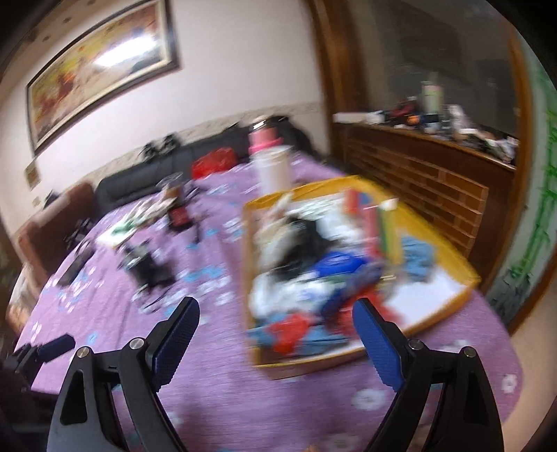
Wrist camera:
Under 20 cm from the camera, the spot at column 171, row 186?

No

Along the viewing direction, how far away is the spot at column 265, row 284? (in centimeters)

22.0 cm

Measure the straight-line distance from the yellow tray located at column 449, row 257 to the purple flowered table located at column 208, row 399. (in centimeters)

29.5 cm

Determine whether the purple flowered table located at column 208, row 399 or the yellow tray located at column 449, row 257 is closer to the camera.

The purple flowered table

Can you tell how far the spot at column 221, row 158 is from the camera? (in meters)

1.321 m

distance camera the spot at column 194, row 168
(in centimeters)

129.1 cm

